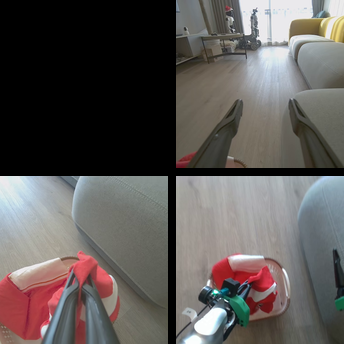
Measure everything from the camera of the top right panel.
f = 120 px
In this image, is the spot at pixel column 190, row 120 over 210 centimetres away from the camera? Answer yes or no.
No
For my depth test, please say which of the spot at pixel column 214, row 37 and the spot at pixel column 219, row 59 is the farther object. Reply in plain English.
The spot at pixel column 219, row 59 lies farther out.
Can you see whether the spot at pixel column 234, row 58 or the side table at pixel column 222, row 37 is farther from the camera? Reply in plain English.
The spot at pixel column 234, row 58, I'd say.
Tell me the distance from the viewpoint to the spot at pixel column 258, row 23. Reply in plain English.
Around 356 centimetres.
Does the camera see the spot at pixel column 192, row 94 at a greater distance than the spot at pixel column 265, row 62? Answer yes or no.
No
